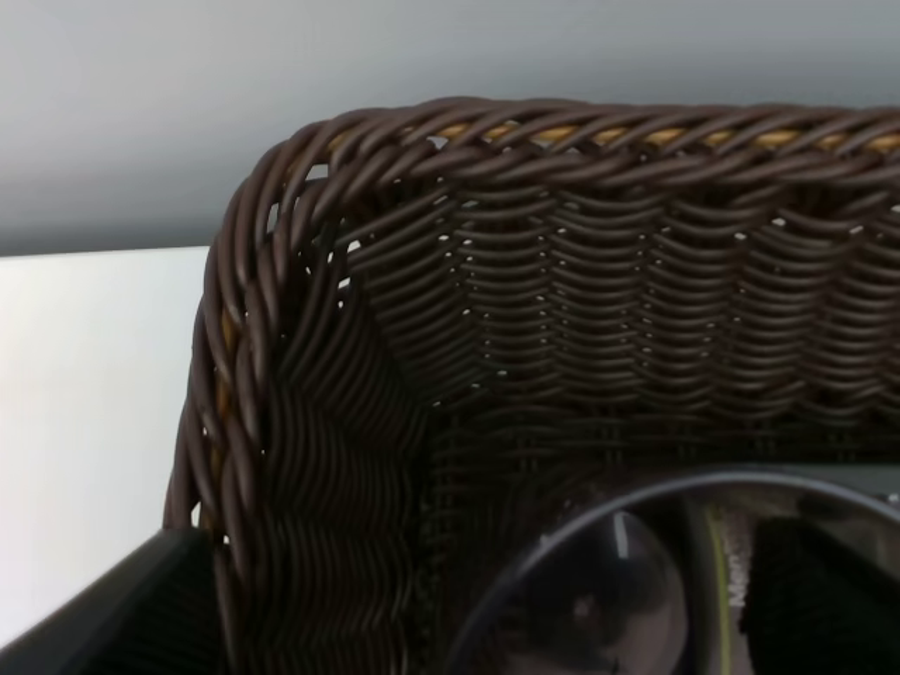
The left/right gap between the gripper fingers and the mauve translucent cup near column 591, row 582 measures 0.027 m to the right.
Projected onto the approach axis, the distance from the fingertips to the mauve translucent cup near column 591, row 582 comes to 0.054 m.
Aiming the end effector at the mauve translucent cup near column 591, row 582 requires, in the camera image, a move down.
